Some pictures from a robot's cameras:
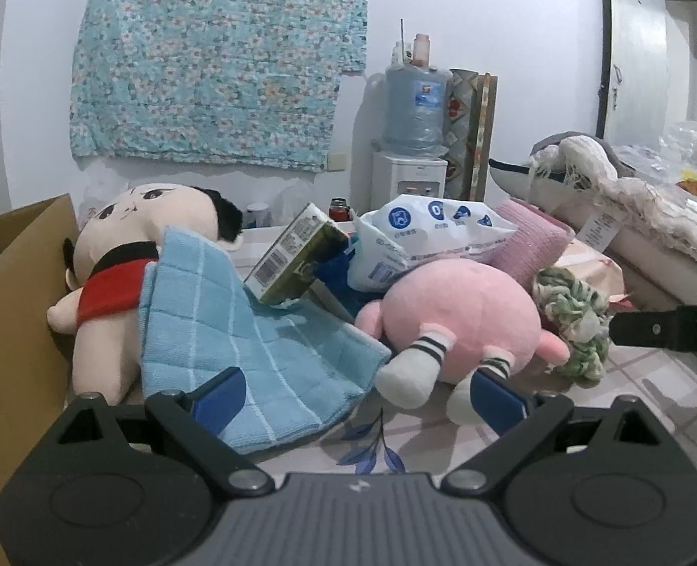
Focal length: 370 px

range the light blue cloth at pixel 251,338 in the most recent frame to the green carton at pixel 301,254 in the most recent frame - 0.064 m
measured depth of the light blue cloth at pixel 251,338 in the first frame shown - 0.228 m
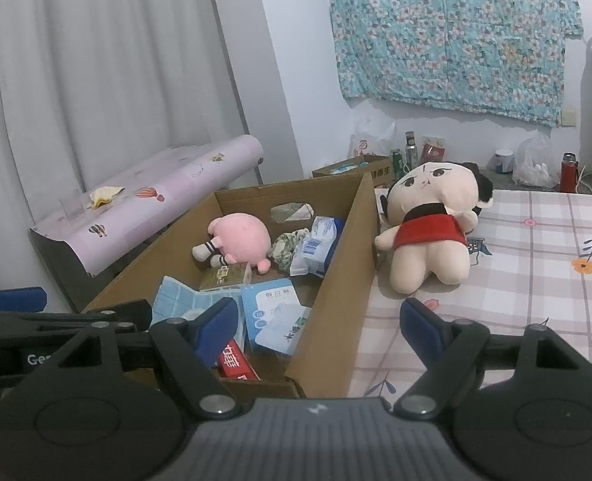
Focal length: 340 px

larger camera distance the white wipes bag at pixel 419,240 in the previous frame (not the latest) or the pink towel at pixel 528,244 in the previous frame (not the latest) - the pink towel
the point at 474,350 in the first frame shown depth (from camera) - 0.185 m
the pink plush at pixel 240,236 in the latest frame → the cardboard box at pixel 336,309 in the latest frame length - 0.285 m
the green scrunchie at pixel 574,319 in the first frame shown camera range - 0.211 m
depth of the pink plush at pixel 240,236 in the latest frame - 0.540 m
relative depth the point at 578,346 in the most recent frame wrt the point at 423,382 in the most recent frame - 0.178 m
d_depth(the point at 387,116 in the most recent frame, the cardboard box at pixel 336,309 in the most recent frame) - 1.549 m
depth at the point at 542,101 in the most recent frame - 1.276 m
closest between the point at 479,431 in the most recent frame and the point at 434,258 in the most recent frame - the point at 479,431 in the most recent frame
